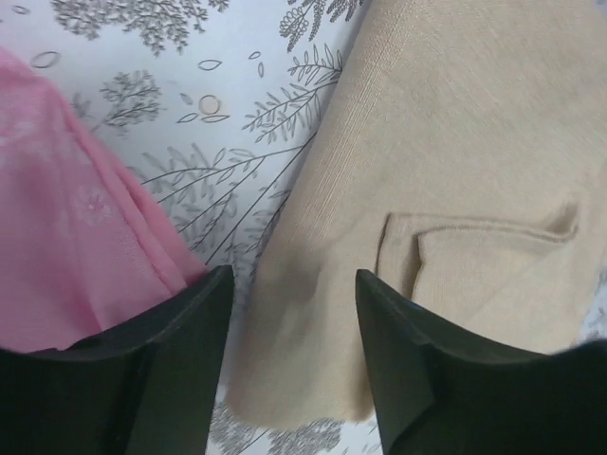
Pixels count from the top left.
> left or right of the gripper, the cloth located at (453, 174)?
Right.
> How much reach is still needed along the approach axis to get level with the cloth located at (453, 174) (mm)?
67 millimetres.
